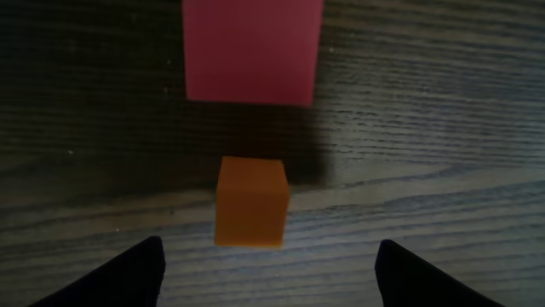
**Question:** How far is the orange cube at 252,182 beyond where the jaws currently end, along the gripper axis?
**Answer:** about 0.5 in

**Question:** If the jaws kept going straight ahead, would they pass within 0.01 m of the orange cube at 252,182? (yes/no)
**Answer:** no

